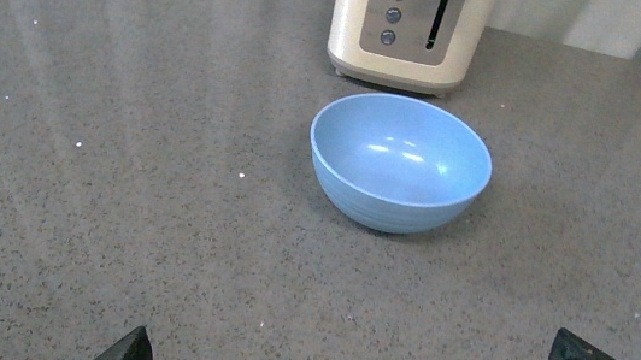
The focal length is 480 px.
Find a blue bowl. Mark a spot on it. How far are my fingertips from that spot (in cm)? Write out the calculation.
Where the fingertips would meet: at (344, 345), depth ≈ 10.2 cm
Blue bowl: at (400, 164), depth ≈ 39.6 cm
Forward = object depth - fingertip depth = 39.6 - 10.2 = 29.4 cm
Right of the fingertips ≈ 7.2 cm
Down from the fingertips ≈ -8.7 cm
Total distance = √(forward² + right² + down²) = √(29.4² + 7.2² + (-8.7)²) = 31.5 cm
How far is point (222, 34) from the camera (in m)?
0.567
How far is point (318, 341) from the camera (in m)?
0.286
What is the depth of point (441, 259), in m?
0.343
